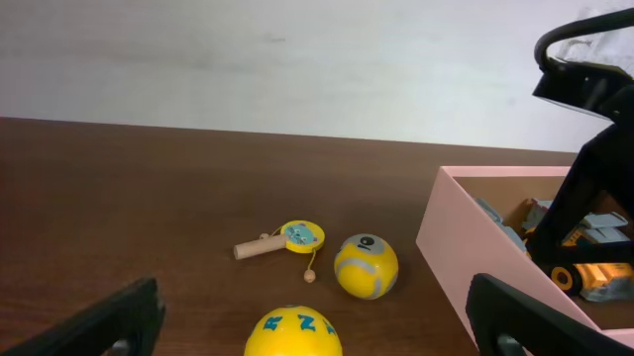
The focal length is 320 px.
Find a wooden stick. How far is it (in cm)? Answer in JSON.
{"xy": [261, 246], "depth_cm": 33.1}
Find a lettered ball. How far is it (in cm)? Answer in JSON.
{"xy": [367, 262], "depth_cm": 27.2}
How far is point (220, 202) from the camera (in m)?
0.411
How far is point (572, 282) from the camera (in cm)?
30.0
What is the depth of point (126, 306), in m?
0.078
